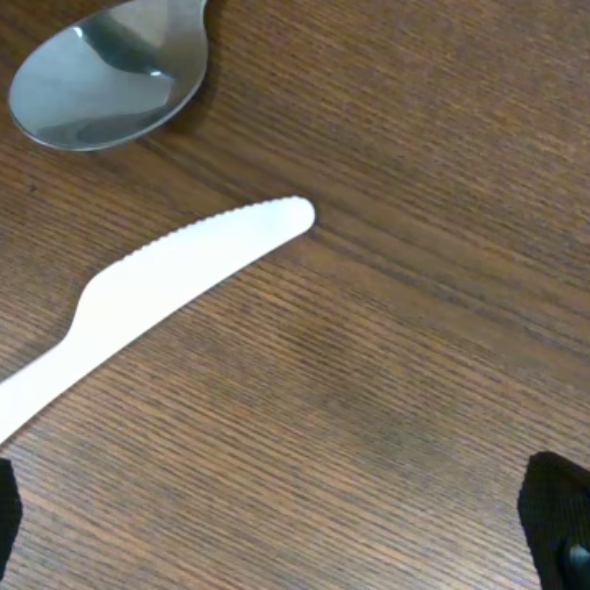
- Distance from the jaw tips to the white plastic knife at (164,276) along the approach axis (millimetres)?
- 76 millimetres
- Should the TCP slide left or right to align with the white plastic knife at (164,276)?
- left
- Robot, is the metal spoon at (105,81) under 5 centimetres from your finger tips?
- no
